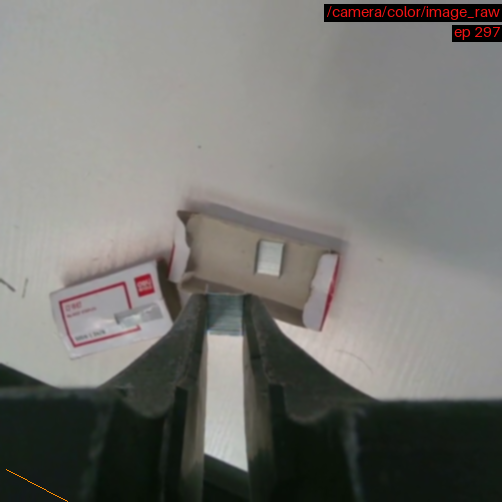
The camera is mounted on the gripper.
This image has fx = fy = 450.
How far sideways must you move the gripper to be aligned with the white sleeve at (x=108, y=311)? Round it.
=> left: 0.06 m
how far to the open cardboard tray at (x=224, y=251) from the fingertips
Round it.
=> ~0.07 m
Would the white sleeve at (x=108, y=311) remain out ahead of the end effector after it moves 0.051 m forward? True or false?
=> false
